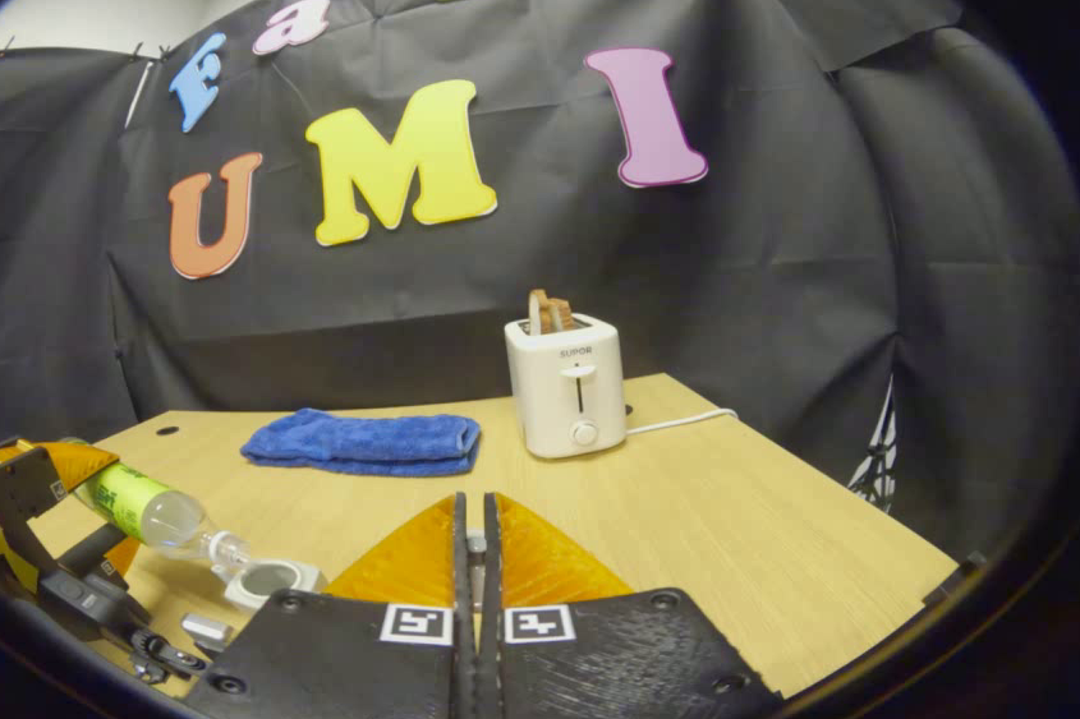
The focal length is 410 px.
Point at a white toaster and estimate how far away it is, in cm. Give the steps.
Location: (569, 360)
Opposite edges: (513, 391), (622, 378)
Apparent span = √((622 − 513)² + (391 − 378)²) = 110 px
Actual span ≈ 12.5 cm
Distance from the camera = focal length × actual span / apparent span = 410 × 12.5 / 110 = 46.6 cm
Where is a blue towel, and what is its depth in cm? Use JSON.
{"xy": [404, 447], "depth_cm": 45.6}
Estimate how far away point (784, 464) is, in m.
0.31
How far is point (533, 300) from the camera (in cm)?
55.6
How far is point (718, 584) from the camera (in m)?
0.18
